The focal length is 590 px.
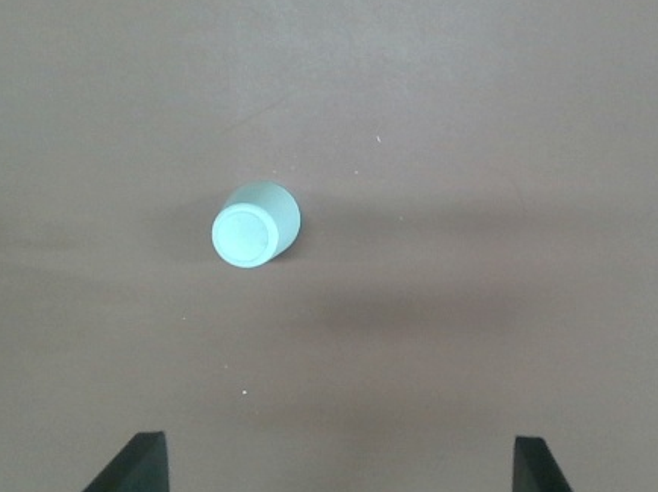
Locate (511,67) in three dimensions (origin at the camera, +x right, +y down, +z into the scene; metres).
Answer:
(0.171, -0.167, 0.531)

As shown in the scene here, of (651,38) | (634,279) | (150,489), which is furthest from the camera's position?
(634,279)

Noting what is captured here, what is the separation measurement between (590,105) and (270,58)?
30.4 centimetres

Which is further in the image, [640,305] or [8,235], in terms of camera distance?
[8,235]

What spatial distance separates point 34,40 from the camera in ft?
1.86

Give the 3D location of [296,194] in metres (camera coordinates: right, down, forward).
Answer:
(-0.030, -0.051, 0.577)

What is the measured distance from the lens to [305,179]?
1.881ft

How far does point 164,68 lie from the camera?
1.843ft

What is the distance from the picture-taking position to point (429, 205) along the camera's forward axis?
1.861 feet

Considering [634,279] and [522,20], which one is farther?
[634,279]

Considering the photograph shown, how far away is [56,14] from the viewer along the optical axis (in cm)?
56.0

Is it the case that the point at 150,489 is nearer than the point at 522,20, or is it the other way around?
the point at 150,489

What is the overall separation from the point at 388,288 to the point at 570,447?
266mm

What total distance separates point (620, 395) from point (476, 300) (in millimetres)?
189

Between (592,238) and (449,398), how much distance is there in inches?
8.71

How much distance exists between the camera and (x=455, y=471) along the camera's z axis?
0.63 meters

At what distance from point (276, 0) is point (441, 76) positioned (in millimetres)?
167

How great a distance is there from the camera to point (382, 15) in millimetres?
532

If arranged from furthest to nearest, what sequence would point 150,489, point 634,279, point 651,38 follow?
point 634,279, point 651,38, point 150,489

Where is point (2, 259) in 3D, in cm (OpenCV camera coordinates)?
(-32.6, 1.3, 62.0)

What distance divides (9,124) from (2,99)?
24mm

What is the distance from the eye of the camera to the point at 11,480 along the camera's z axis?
0.68 meters

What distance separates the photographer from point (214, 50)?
0.55 metres
